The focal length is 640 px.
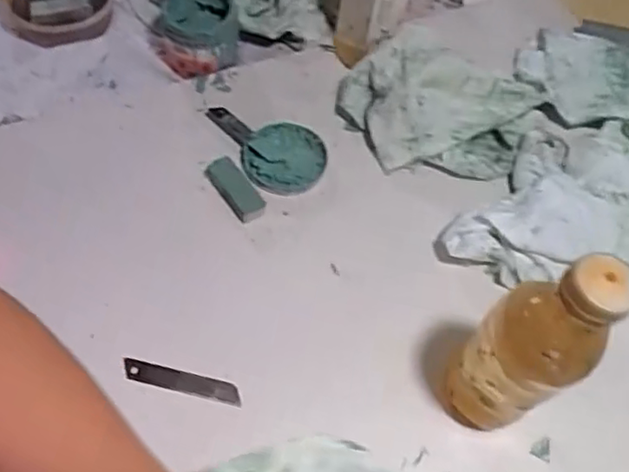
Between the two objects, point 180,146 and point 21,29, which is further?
point 21,29

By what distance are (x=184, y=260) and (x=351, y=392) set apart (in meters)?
0.193

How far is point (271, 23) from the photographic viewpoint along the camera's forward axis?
2.355 feet

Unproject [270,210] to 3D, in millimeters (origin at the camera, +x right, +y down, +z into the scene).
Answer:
(-42, -24, 615)

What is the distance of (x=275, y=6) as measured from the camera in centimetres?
76.9

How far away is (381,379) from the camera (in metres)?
0.546

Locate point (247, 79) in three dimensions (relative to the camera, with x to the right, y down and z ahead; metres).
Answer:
(-0.075, -0.175, 0.720)

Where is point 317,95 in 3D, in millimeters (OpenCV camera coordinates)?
(4, -155, 712)

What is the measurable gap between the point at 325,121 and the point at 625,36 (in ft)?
1.233

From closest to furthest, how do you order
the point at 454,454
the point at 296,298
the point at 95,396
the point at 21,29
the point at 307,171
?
the point at 95,396
the point at 454,454
the point at 296,298
the point at 307,171
the point at 21,29

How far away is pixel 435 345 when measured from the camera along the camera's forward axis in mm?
559

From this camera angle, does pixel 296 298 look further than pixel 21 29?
No

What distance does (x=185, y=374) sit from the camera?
1.735 ft

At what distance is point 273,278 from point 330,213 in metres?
0.090

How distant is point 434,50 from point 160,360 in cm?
40.5

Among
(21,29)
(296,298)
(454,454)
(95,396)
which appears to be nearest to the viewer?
(95,396)

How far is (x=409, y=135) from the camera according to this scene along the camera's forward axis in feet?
2.106

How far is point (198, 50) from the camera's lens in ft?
2.230

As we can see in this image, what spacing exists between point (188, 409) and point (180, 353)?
0.047 metres

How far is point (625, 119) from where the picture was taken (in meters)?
0.682

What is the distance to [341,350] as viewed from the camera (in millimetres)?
558

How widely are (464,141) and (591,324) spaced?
1.000 ft

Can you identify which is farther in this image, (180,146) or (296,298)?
(180,146)
